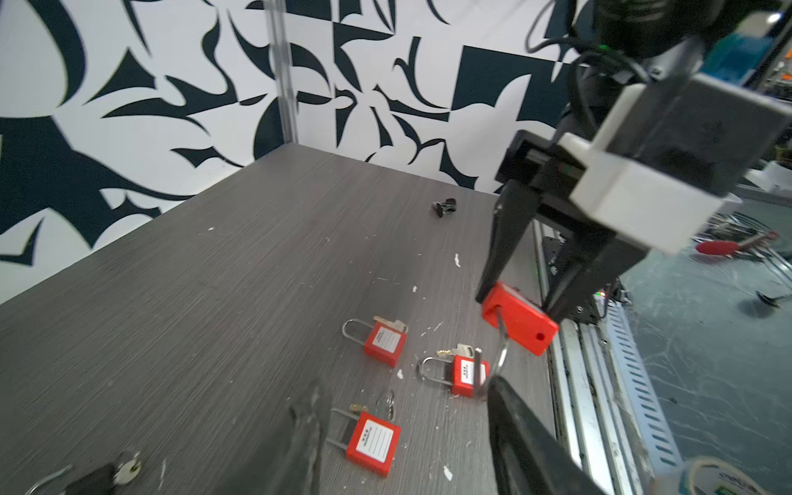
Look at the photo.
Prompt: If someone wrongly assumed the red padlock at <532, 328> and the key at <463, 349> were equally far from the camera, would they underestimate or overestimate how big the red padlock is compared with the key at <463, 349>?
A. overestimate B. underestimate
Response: A.

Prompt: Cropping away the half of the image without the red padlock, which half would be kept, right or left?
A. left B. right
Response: B.

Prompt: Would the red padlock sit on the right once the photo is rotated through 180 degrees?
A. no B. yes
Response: A.

